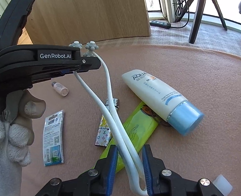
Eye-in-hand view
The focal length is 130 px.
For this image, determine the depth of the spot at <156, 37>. About 30.2 cm
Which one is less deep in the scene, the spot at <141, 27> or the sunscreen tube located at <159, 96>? The sunscreen tube located at <159, 96>
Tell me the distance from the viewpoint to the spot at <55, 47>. About 9.4 cm
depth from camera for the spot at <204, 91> About 17.5 cm
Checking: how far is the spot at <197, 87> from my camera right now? About 18.2 cm
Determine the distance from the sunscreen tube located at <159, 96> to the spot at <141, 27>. About 24.2 cm
